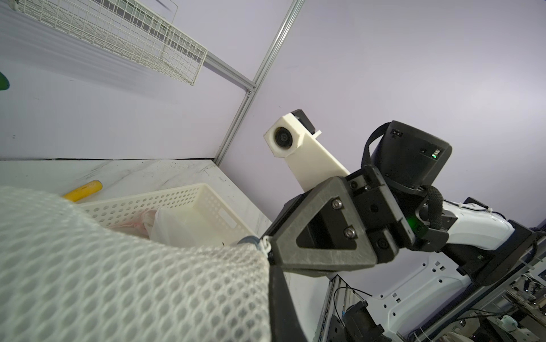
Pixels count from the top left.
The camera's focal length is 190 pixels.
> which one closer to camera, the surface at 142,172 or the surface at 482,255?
the surface at 482,255
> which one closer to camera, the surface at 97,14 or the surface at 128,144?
the surface at 97,14
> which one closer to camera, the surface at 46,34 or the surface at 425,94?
the surface at 46,34
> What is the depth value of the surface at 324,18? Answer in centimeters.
72.0 centimetres
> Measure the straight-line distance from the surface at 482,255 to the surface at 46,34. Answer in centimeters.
87.6 centimetres
